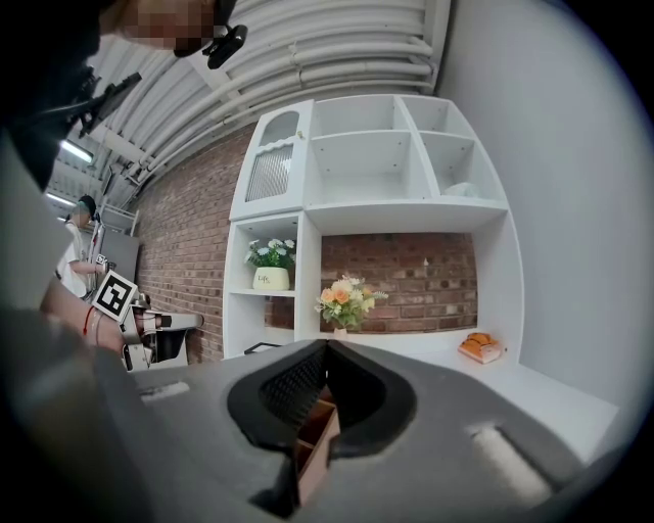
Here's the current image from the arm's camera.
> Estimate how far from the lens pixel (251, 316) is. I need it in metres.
0.583 m
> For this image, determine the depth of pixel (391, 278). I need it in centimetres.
67.2 cm
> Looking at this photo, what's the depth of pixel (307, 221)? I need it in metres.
0.489 m
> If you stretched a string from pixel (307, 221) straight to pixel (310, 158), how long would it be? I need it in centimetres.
25.8 cm
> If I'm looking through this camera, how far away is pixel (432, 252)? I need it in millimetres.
653 mm
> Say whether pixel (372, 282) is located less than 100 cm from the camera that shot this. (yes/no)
yes
